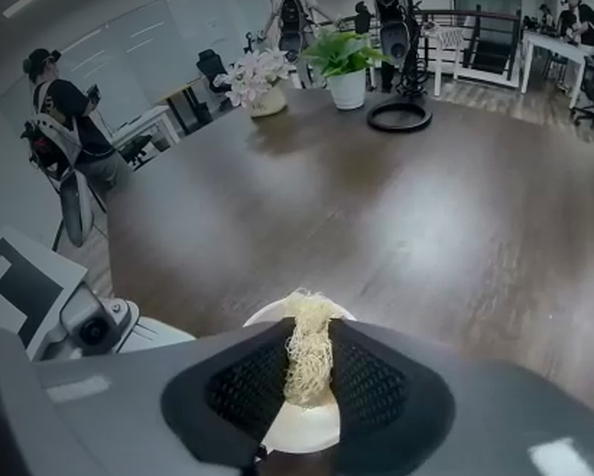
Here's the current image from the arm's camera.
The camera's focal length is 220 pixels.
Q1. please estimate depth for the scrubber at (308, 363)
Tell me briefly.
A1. Roughly 10.4 centimetres.

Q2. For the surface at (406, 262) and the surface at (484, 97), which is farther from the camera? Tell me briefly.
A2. The surface at (484, 97) is further away.

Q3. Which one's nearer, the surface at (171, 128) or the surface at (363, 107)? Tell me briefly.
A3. The surface at (363, 107), it seems.

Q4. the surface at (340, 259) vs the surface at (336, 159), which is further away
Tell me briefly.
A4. I'd go with the surface at (336, 159).

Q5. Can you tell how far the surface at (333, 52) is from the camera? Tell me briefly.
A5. That's 40.5 centimetres.

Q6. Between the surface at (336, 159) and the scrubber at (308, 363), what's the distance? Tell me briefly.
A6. About 34.1 centimetres.

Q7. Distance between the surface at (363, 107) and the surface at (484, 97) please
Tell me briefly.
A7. roughly 265.6 centimetres

